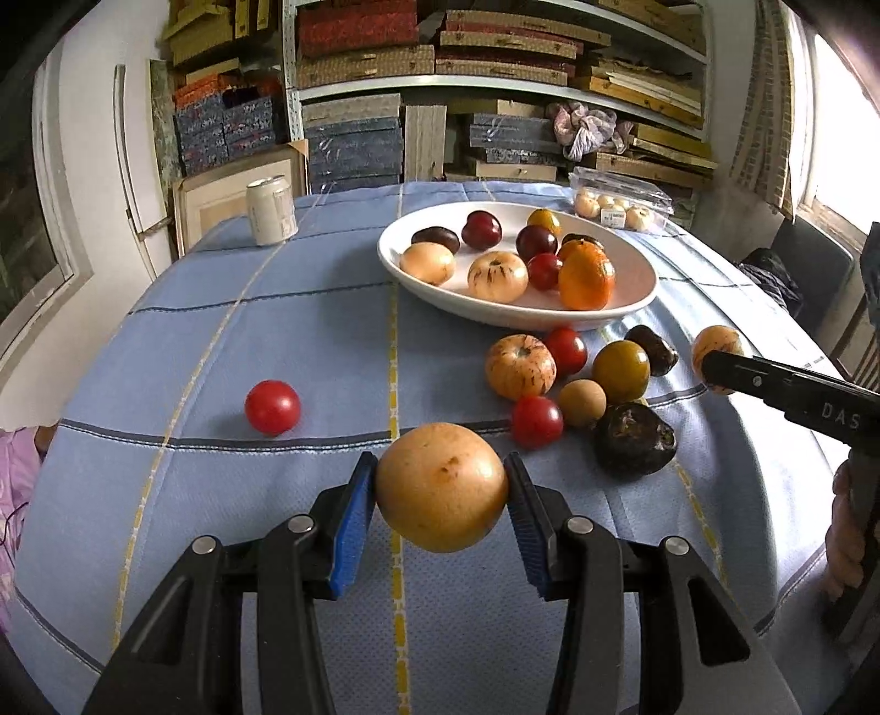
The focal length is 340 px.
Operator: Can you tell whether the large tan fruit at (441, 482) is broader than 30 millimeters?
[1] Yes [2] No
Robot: [1] Yes
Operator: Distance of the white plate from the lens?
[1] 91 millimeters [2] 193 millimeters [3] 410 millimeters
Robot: [2] 193 millimeters
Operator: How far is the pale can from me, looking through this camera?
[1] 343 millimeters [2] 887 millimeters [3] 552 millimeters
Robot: [1] 343 millimeters
